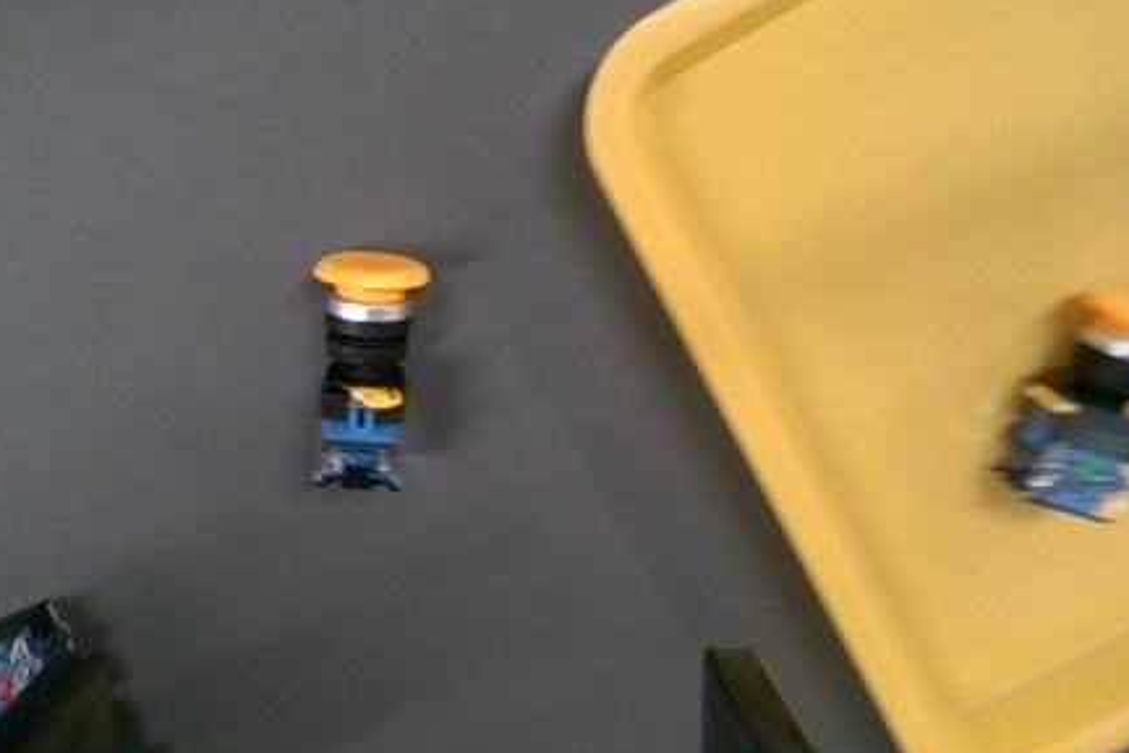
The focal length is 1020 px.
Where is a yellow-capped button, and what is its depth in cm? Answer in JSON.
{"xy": [375, 278], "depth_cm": 33.8}
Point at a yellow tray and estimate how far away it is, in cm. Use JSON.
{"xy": [983, 100], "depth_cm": 35.2}
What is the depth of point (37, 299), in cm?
36.3
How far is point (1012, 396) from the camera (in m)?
0.379
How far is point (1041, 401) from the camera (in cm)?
36.1
